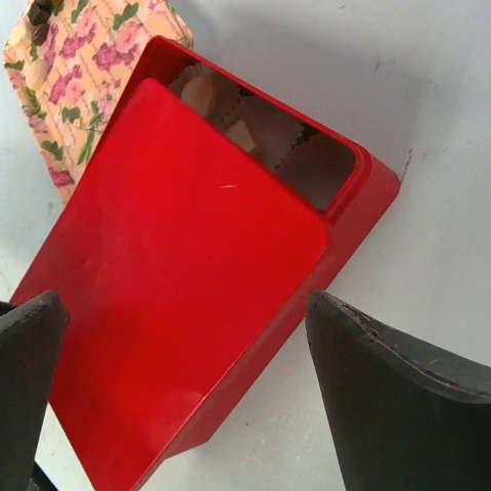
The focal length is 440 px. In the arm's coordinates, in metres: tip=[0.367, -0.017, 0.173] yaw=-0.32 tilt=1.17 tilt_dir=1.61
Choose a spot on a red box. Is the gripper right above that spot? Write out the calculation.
Red box: at (188, 255)
Spot straight below the gripper: (357, 305)
Error right in the image ≈ -0.072 m
Error up in the image ≈ 0.031 m
Image right, in the arm's axes = (cos(yaw), sin(yaw)) = (cos(-0.32), sin(-0.32)) = (0.949, -0.315)
Image up, in the arm's axes = (-sin(yaw), cos(yaw)) = (0.315, 0.949)
Move = error right · image right + error up · image up = -0.072 · (0.949, -0.315) + 0.031 · (0.315, 0.949) = (-0.059, 0.052) m
New position = tip + move = (0.367, -0.017) + (-0.059, 0.052) = (0.308, 0.035) m
Distance to move = √((-0.059)² + 0.052²) = 0.079 m
Lined up (within 0.02 m)? 0.079 ≥ 0.02, so no
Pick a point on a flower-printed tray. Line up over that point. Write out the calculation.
Flower-printed tray: at (68, 74)
Spot straight below the gripper: (357, 305)
Error right in the image ≈ -0.302 m
Error up in the image ≈ 0.267 m
Image right, in the arm's axes = (cos(yaw), sin(yaw)) = (cos(-0.32), sin(-0.32)) = (0.949, -0.315)
Image up, in the arm's axes = (-sin(yaw), cos(yaw)) = (0.315, 0.949)
Move = error right · image right + error up · image up = -0.302 · (0.949, -0.315) + 0.267 · (0.315, 0.949) = (-0.202, 0.349) m
New position = tip + move = (0.367, -0.017) + (-0.202, 0.349) = (0.165, 0.332) m
Distance to move = √((-0.202)² + 0.349²) = 0.403 m
Already lined up (within 0.02 m)? 0.403 ≥ 0.02, so no
